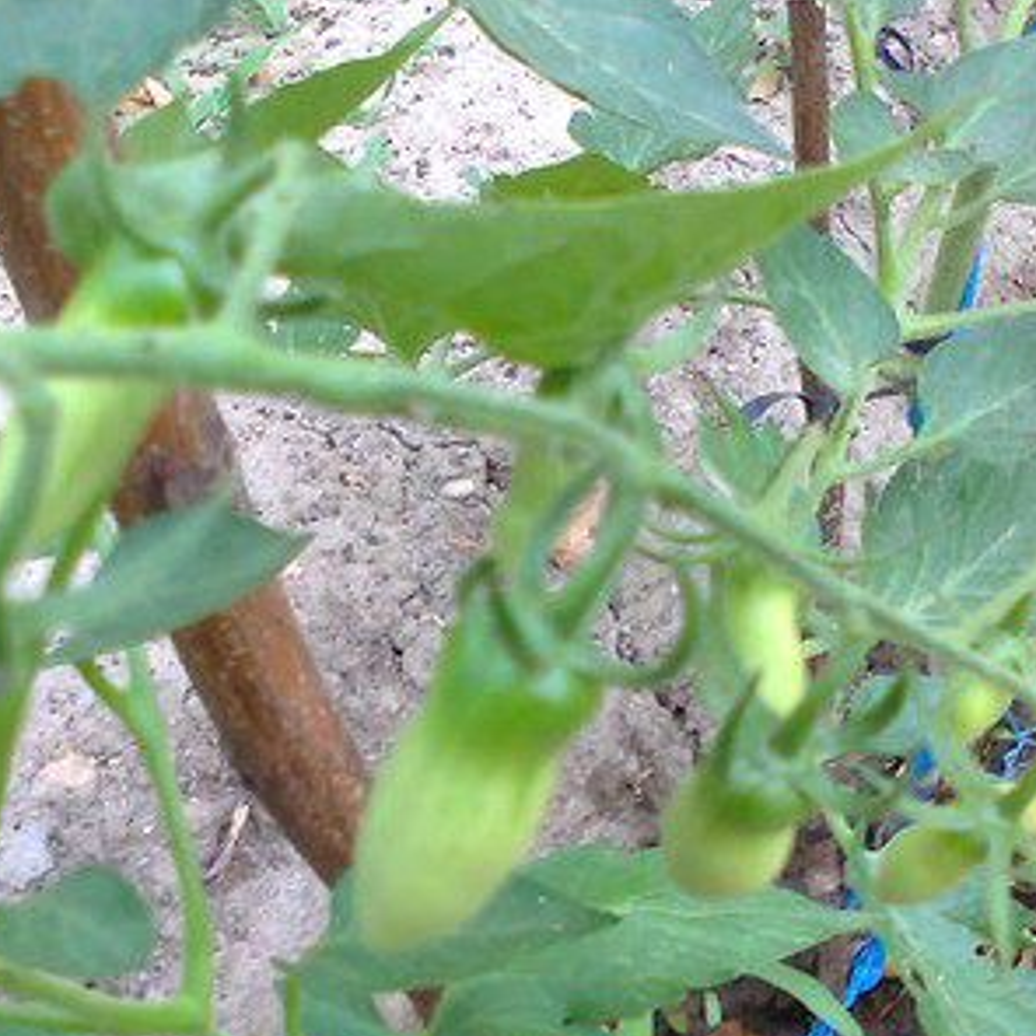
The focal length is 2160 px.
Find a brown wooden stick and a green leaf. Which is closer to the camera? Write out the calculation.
Brown wooden stick: at (253, 649), depth: about 52.1 cm
Green leaf: at (537, 260), depth: about 28.5 cm
Compare the depths: 28.5 < 52.1
Closer to the camera: green leaf
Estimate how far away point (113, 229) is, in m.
0.286
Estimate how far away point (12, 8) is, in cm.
33.8
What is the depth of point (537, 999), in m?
0.486
